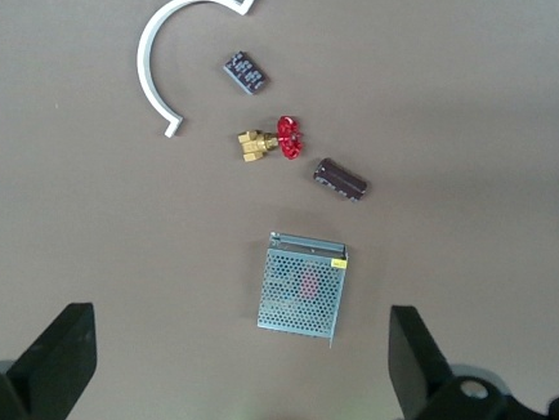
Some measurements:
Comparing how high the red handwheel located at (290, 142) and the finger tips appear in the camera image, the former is higher.
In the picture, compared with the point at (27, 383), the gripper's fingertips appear higher.
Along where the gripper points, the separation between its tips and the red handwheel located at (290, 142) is 42.4 cm.
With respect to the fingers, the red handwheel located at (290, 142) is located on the right.
